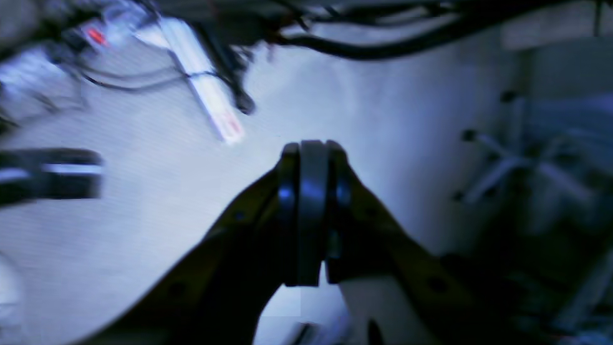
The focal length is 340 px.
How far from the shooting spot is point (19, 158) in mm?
733

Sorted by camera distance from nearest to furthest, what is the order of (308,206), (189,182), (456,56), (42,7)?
(308,206) → (42,7) → (189,182) → (456,56)

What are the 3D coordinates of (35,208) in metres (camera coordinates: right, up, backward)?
(-0.643, -0.086, -0.797)

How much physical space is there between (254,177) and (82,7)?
0.625 m

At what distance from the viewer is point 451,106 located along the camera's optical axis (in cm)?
170.1

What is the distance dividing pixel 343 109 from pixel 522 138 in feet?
5.107

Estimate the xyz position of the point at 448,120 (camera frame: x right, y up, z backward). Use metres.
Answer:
(0.718, 0.264, -1.727)

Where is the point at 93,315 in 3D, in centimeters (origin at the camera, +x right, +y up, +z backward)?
(-61.7, -41.4, -96.1)

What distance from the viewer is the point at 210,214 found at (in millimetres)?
1079

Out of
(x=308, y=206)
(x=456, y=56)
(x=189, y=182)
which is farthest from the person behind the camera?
(x=456, y=56)

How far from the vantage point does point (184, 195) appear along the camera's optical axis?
100.4 cm

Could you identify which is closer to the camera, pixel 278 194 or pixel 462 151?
pixel 278 194

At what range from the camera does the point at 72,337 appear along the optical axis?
943mm

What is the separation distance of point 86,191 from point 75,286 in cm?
29.6

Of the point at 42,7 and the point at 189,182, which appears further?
the point at 189,182

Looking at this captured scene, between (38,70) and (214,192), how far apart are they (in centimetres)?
53.5

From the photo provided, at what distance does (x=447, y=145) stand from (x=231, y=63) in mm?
1324

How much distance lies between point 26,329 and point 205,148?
66.4 cm

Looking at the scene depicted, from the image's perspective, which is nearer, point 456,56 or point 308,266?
point 308,266

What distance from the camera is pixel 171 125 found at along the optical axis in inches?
35.96

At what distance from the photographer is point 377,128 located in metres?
1.451

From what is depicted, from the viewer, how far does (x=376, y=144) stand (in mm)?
1482

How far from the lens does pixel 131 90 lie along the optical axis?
83.1 centimetres
